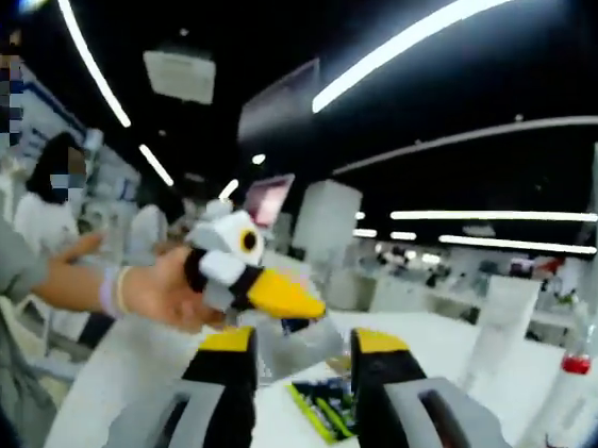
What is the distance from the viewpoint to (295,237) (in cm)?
493.4

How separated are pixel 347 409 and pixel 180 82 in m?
3.224

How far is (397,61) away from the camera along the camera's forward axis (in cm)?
172.6

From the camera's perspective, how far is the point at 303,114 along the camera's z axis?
29.45 inches

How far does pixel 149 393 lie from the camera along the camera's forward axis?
13.9 cm

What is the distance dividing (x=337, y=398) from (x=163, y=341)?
9.88 inches

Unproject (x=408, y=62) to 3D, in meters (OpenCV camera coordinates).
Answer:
(1.091, -1.671, 1.676)

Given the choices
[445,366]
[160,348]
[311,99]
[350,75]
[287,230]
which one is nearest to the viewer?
[160,348]

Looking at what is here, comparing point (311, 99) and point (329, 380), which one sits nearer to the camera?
point (329, 380)

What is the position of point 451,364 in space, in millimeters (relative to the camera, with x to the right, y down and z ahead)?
(323, 296, 329)

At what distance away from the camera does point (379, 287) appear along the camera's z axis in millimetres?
2854

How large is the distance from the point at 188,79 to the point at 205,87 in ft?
0.863

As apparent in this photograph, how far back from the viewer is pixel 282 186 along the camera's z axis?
0.870m

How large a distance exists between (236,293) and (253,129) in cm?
102.5

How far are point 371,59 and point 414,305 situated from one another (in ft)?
8.747

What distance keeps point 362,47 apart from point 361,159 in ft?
7.752

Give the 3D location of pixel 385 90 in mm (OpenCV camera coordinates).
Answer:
(1016, -1601, 2224)

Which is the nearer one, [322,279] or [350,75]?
[350,75]

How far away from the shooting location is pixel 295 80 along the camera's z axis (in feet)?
2.619

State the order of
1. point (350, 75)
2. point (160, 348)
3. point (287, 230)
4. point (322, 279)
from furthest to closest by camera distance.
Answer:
point (287, 230) > point (322, 279) > point (350, 75) > point (160, 348)

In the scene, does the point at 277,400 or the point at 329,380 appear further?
the point at 329,380

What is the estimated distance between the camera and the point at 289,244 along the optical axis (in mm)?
4939

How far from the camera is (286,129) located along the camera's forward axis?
82.0cm
